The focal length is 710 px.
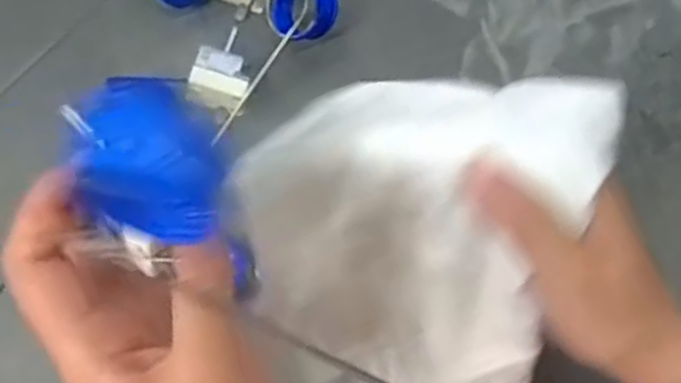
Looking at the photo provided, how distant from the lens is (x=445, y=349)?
30.0 cm

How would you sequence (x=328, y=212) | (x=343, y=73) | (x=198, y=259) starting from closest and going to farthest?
(x=198, y=259) → (x=328, y=212) → (x=343, y=73)

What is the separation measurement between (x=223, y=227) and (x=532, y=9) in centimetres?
32.1

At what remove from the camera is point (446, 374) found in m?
0.304

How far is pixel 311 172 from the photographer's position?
28.1 centimetres

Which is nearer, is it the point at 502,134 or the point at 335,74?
the point at 502,134

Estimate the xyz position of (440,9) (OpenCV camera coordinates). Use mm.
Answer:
(70, -128, 492)

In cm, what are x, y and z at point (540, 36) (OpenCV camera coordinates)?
(13.6, -10.6, 46.7)

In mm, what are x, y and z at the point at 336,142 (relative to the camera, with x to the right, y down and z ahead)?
(-1, -18, 272)

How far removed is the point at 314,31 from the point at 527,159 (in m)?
0.268

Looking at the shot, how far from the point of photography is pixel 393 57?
0.489m

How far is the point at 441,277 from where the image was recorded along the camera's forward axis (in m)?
0.287

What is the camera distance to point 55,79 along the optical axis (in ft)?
1.620

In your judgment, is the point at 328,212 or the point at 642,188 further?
the point at 642,188

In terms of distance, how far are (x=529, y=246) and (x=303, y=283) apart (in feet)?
0.354

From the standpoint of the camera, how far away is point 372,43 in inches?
19.42

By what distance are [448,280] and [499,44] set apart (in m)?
0.242

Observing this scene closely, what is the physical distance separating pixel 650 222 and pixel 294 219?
0.250m

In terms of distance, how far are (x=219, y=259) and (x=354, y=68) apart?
0.906ft

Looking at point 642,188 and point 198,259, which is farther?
point 642,188

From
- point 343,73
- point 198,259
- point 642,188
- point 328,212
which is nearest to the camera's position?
point 198,259

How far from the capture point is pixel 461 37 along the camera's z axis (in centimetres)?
48.2

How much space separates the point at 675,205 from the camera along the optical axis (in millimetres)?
425
